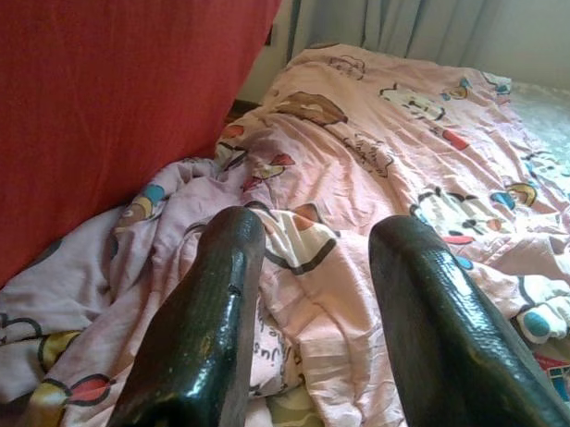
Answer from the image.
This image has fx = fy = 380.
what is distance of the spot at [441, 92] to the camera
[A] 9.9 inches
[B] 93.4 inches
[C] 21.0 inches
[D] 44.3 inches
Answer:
D
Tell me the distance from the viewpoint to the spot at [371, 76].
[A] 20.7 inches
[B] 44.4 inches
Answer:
B
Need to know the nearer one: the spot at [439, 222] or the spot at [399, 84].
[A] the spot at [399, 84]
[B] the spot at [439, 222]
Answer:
B
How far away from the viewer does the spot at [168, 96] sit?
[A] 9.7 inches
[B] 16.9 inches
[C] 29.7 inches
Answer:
B
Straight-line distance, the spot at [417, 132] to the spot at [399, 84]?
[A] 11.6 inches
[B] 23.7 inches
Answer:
A
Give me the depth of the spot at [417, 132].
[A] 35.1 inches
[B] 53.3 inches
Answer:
A
